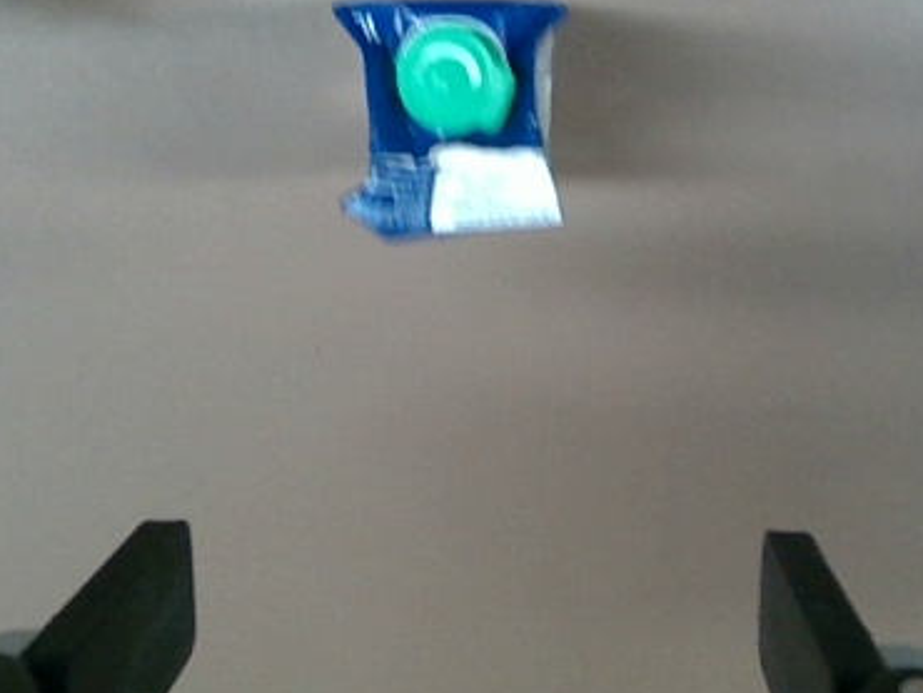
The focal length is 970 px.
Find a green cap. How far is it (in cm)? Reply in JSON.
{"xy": [457, 81], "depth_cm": 28.1}
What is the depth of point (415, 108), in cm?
28.4
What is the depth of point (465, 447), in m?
0.52
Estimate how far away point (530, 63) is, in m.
0.29
